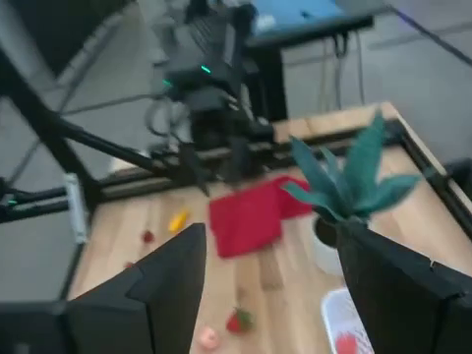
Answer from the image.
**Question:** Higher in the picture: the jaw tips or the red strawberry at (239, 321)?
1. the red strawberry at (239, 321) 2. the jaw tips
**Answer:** 2

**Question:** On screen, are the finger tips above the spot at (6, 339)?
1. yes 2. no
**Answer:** 1

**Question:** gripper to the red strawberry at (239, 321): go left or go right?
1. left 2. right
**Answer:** 1

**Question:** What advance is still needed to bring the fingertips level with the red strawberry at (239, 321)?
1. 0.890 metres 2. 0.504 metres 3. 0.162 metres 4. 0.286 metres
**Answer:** 4

